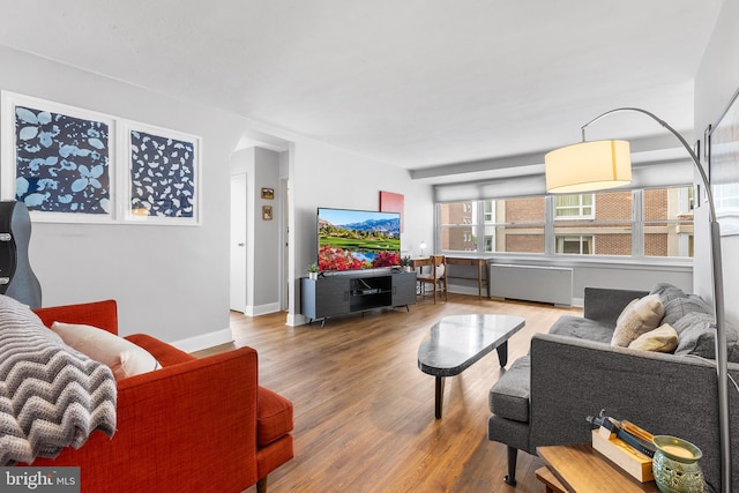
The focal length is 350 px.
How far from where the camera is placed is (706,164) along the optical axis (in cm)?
232

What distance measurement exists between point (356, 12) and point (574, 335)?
2.60 m

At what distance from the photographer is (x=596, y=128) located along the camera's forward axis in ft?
13.3

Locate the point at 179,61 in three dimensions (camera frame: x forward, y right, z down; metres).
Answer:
(2.56, -1.40, -1.36)

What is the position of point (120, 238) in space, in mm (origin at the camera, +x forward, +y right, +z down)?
(2932, -2095, -68)

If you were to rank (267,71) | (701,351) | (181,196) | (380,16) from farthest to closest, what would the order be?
(181,196)
(267,71)
(380,16)
(701,351)

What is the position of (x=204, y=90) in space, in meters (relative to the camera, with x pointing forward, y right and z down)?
(3.07, -1.45, -1.37)

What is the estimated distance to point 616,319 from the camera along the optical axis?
115 inches

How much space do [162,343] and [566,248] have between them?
20.0 ft

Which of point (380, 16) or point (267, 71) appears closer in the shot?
point (380, 16)

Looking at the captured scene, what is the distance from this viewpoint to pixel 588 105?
336 centimetres

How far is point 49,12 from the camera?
79.1 inches

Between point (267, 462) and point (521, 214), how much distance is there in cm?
625

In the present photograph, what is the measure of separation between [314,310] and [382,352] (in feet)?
4.02

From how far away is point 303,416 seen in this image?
221 centimetres

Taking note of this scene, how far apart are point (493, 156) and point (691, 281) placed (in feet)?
10.8

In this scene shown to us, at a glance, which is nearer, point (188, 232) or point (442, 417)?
point (442, 417)

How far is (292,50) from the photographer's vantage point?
2.38 metres

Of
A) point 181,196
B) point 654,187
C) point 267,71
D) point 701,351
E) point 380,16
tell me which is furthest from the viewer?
point 654,187

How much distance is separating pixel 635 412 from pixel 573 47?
7.40 ft

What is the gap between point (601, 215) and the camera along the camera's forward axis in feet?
18.8

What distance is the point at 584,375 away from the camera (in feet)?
4.47

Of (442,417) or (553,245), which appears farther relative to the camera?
(553,245)
